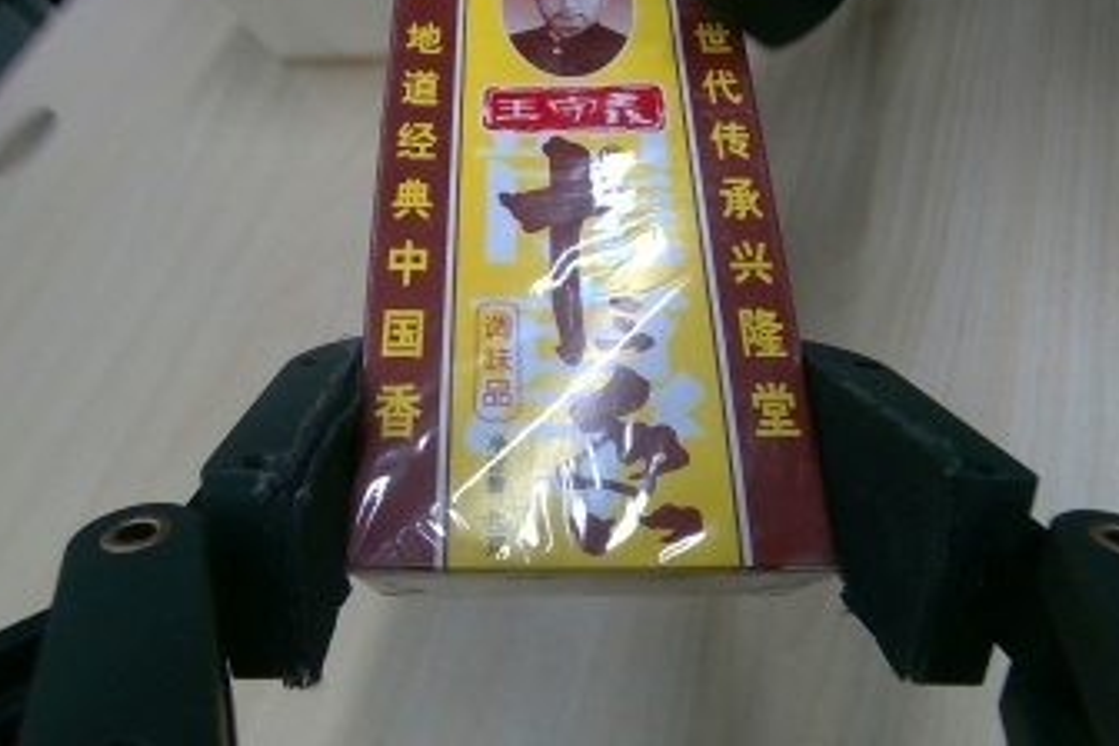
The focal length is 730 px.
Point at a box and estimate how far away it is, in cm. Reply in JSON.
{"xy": [591, 461], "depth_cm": 7.9}
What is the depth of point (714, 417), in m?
0.08
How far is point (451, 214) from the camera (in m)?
0.09
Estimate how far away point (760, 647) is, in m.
0.15
